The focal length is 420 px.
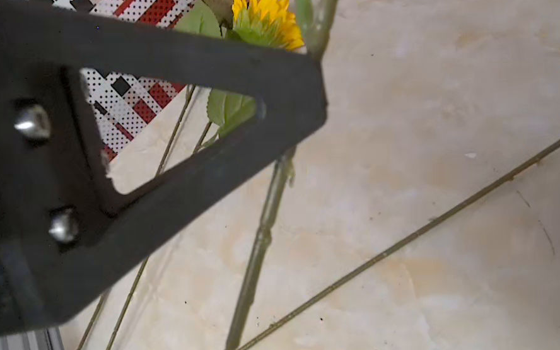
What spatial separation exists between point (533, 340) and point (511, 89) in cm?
18.0

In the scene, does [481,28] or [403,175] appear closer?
[403,175]

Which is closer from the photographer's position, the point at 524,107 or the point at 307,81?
the point at 307,81

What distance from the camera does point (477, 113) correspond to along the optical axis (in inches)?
14.48

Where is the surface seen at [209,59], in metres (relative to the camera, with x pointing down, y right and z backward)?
(-0.024, -0.016, -0.095)

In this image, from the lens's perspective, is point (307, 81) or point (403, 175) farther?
point (403, 175)

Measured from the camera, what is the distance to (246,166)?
103 mm

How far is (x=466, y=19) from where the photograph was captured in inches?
16.52

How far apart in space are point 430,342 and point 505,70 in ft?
0.69

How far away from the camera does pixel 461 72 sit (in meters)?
0.39

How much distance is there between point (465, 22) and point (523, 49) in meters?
0.06

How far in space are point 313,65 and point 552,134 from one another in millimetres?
293

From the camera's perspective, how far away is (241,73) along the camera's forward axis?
0.322 ft

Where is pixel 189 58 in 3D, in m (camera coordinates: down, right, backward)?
(-0.023, -0.020, -0.093)

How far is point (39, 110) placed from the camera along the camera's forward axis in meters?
0.08

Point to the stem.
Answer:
(245, 287)

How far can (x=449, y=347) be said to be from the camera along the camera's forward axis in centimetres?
28.7

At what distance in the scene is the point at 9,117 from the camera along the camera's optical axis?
75 mm
